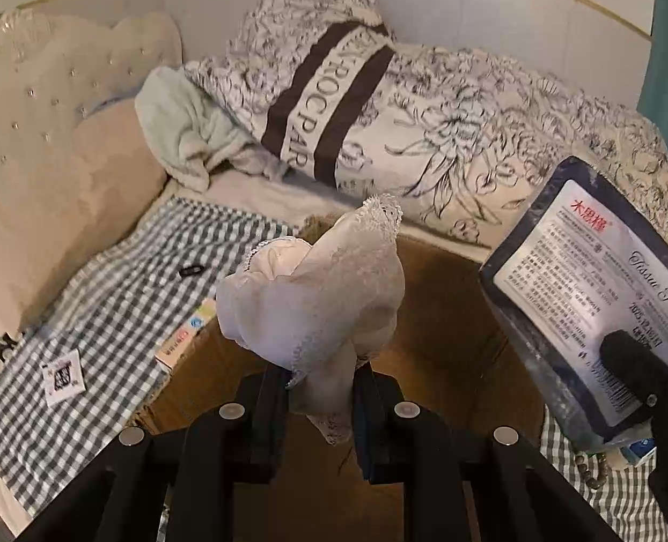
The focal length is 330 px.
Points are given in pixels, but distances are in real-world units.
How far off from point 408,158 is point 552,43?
3.048ft

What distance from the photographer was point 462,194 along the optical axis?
18.05 inches

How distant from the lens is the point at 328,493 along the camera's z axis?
0.830ft

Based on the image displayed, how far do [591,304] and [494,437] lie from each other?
94mm

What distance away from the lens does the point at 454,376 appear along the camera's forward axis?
1.122 ft

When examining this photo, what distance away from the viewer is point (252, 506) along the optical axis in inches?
9.32

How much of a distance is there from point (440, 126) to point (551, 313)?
402 millimetres

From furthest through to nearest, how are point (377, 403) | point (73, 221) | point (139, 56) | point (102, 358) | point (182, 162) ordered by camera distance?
point (139, 56), point (182, 162), point (73, 221), point (102, 358), point (377, 403)

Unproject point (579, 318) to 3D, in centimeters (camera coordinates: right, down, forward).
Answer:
(11.1, 2.2, 11.9)

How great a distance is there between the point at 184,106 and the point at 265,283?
63.8 centimetres

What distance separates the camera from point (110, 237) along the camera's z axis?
0.440 m

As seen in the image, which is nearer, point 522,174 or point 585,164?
point 585,164

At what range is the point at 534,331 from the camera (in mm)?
132

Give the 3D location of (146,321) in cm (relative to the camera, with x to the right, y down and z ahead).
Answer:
(-23.7, 6.6, 37.0)

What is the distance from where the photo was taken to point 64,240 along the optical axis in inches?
13.98

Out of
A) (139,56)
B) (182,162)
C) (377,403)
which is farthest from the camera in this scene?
(139,56)

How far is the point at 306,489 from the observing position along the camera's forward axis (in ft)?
0.837

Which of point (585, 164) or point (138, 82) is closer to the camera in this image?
point (585, 164)

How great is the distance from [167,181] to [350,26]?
0.474 metres

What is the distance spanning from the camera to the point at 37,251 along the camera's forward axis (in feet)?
1.049

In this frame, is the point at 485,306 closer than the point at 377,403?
No

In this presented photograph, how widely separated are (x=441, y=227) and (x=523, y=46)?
897 millimetres

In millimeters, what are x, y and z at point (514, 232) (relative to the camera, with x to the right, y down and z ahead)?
(86, -18, 140)
